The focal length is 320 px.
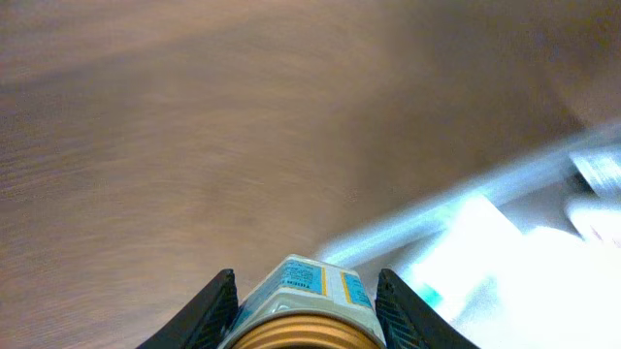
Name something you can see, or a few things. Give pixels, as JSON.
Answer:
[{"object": "small labelled jar", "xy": [310, 279]}]

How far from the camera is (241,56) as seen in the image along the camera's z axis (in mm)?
305

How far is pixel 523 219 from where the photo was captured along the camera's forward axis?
11.64 inches

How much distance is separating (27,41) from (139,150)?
0.15m

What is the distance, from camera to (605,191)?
0.924ft

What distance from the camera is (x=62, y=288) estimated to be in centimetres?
27.9

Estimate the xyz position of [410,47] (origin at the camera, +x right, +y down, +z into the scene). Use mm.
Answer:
(99, -127, 311)

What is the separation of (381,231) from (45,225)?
30.8cm

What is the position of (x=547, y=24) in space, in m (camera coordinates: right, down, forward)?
(0.241, -0.154, 0.317)

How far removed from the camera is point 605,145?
30.5cm

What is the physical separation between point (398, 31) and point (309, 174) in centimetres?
16.9

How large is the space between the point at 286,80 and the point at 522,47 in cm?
24.0

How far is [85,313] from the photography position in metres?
0.28

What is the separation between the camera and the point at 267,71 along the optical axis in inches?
11.98

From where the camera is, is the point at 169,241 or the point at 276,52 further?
the point at 276,52

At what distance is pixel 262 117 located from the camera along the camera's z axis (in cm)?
29.9

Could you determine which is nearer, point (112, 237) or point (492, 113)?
point (112, 237)
